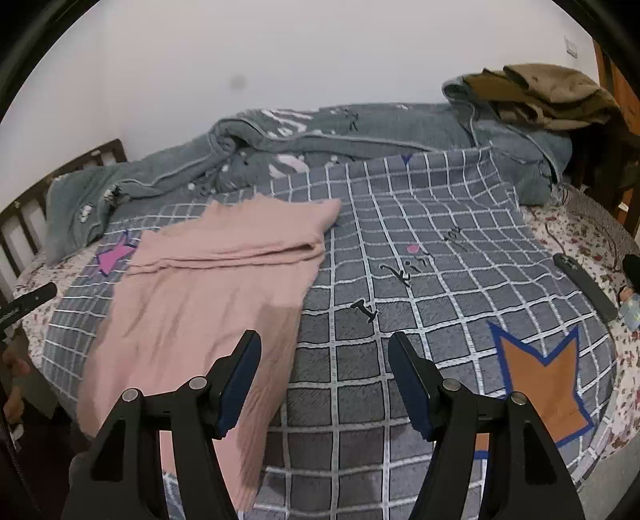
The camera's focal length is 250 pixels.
Question: Report the depth value at the spot at pixel x=139, y=413. [centimeters]
Answer: 5.2 cm

Question: Depth of the spot at pixel x=209, y=355 from the viewer (centimeters)?
Answer: 21.3 cm

Question: For this image, is the spot at pixel x=307, y=259 less than 20 cm away from the camera?
Answer: no

Question: which one closer to camera, the spot at pixel x=233, y=220 or the spot at pixel x=207, y=91?
Answer: the spot at pixel x=233, y=220

Question: Find the depth of the spot at pixel x=451, y=177. [centimeters]
Answer: 44.0 cm

Question: I need to know if the spot at pixel x=411, y=319 is closer than 8.8 cm to the camera.
Answer: no

